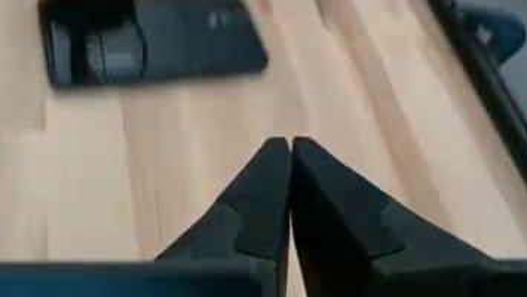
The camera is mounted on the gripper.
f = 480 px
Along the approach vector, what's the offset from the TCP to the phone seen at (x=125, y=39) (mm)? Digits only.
221
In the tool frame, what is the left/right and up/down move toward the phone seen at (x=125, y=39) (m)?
0.093 to the left; 0.035 down
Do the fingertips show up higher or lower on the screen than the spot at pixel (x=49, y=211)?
higher
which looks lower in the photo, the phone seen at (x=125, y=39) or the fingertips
the fingertips
